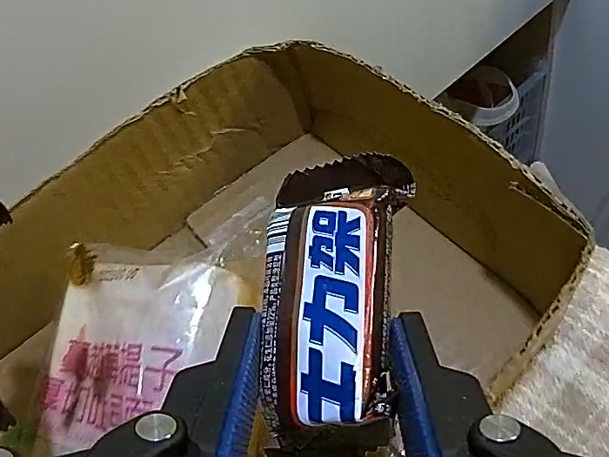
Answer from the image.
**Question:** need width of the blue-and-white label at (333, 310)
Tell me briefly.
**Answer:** Just about 1.5 cm.

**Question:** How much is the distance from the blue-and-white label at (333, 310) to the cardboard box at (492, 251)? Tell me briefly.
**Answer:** approx 11.0 cm

